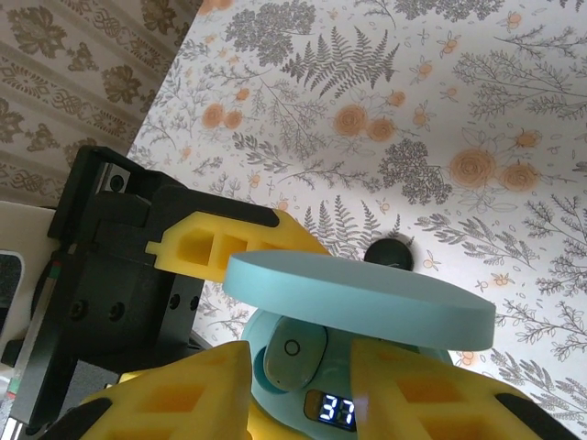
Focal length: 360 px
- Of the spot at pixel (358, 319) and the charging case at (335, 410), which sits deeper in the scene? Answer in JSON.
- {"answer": "charging case at (335, 410)"}
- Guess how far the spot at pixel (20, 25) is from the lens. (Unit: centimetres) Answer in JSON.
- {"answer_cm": 48.8}
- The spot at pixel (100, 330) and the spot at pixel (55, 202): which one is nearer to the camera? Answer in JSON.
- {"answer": "spot at pixel (100, 330)"}
